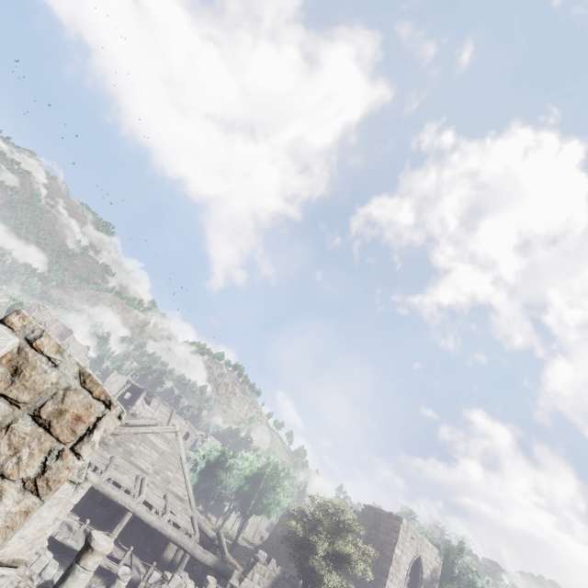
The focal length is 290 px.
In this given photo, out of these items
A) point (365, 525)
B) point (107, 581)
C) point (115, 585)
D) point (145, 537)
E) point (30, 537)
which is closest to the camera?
point (30, 537)

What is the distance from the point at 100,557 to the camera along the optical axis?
19.5 feet

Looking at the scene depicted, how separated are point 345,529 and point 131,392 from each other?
3667 cm

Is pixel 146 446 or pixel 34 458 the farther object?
pixel 146 446

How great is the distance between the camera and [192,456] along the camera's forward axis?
28.6 meters

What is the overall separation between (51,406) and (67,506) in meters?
12.5

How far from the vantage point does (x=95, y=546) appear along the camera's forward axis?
587 cm

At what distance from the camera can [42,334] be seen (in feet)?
8.27

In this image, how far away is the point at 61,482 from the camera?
93.4 inches

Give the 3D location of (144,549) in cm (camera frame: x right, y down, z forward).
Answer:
(-867, 1486, 1708)

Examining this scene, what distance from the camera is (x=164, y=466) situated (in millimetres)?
18953

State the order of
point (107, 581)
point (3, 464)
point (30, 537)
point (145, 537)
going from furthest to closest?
point (145, 537) → point (107, 581) → point (30, 537) → point (3, 464)

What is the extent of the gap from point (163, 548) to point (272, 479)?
13.1 m

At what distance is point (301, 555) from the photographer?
19.0m

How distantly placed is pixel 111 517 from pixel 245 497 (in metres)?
14.9

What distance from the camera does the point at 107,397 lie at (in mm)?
2660

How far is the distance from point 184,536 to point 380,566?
16017mm

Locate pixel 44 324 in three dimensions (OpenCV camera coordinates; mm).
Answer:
(-37543, 4632, 44250)

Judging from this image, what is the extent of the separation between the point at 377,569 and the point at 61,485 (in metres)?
29.5

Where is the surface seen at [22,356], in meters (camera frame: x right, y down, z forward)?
(-2.23, 0.51, 2.42)

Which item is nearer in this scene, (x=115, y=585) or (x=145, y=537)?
(x=115, y=585)

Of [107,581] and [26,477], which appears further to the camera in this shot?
[107,581]

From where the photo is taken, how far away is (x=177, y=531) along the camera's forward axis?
16.5 metres
